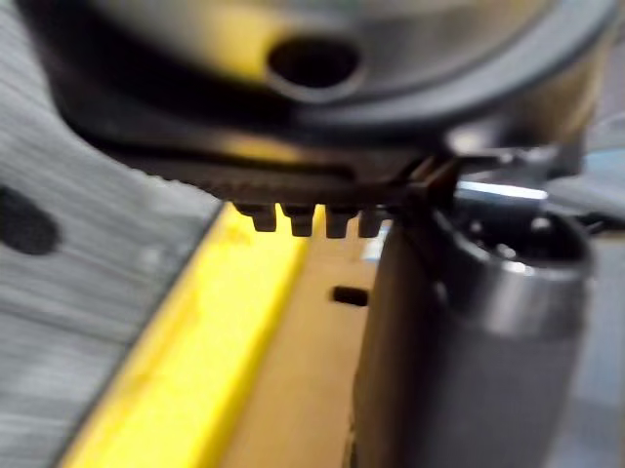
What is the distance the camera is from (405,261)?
2.47 inches

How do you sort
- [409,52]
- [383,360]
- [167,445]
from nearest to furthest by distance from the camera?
[409,52] → [383,360] → [167,445]

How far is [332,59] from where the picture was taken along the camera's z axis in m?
0.04

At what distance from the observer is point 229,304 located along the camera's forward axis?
52.1cm

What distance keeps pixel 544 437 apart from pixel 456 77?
0.06m

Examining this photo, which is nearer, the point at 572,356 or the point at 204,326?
the point at 572,356

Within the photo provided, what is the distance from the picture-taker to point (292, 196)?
3.11 inches

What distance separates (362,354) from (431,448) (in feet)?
0.10

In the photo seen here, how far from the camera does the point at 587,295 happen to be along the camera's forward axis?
46 millimetres

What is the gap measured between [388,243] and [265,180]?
3.4 cm

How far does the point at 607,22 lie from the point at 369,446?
9.2 cm

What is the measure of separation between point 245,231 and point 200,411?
0.32m

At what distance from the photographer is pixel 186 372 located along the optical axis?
473 millimetres

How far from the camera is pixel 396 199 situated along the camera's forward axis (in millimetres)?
74

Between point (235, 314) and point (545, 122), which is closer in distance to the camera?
point (545, 122)

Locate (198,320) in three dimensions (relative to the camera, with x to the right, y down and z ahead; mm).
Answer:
(-210, 115, 487)

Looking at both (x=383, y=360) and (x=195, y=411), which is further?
(x=195, y=411)

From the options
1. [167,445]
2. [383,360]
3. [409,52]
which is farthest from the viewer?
[167,445]

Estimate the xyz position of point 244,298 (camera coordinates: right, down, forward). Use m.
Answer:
(-0.149, 0.089, 0.540)

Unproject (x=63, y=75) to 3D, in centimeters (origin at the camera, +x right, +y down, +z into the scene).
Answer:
(-4.0, -2.7, 4.4)

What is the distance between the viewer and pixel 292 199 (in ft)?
0.27

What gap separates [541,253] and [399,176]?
31 mm

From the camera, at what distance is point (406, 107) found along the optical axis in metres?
0.05
